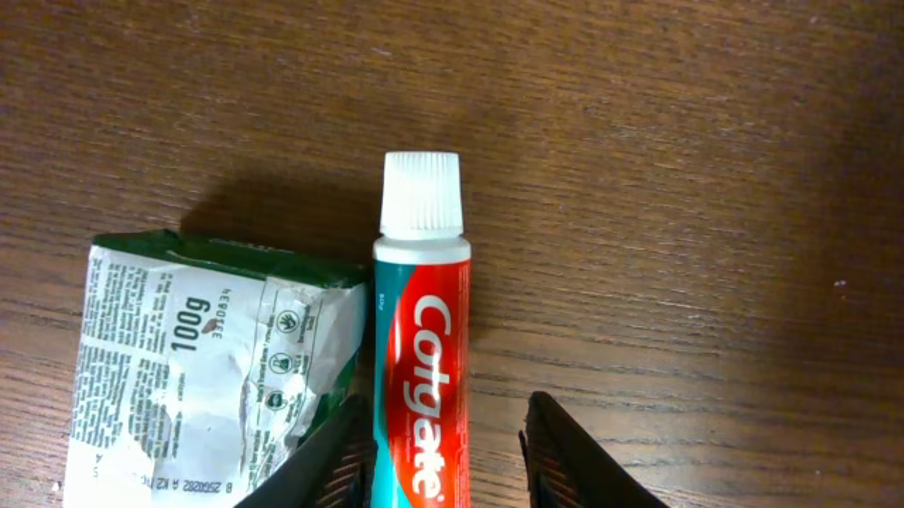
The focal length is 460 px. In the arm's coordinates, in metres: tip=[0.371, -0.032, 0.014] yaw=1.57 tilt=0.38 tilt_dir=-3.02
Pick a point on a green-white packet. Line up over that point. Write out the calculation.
Green-white packet: at (223, 319)
Where the gripper would land: (449, 417)
Error right in the picture: about -0.043 m
Error up in the picture: about 0.022 m
Picture right, in the arm's axes = (cos(yaw), sin(yaw)) = (cos(1.57), sin(1.57)) = (0.001, 1.000)
Picture up, in the arm's axes = (-sin(yaw), cos(yaw)) = (-1.000, 0.001)
Move = error right * picture right + error up * picture up = -0.043 * (0.001, 1.000) + 0.022 * (-1.000, 0.001) = (-0.022, -0.043) m
Goal = tip + move = (0.371, -0.032) + (-0.022, -0.043) = (0.349, -0.075) m
Distance to move = sqrt((-0.022)^2 + (-0.043)^2) = 0.048 m
Lined up already (within 0.02 m)? 0.048 >= 0.02, so no
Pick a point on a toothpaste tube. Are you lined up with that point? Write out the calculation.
Toothpaste tube: at (421, 249)
Where the gripper would land: (449, 417)
Error right in the picture: about -0.006 m
Error up in the picture: about 0.035 m
Picture right, in the arm's axes = (cos(yaw), sin(yaw)) = (cos(1.57), sin(1.57)) = (0.001, 1.000)
Picture up, in the arm's axes = (-sin(yaw), cos(yaw)) = (-1.000, 0.001)
Move = error right * picture right + error up * picture up = -0.006 * (0.001, 1.000) + 0.035 * (-1.000, 0.001) = (-0.035, -0.006) m
Goal = tip + move = (0.371, -0.032) + (-0.035, -0.006) = (0.336, -0.038) m
Distance to move = sqrt((-0.035)^2 + (-0.006)^2) = 0.036 m
Lined up (within 0.02 m)? 0.036 >= 0.02, so no
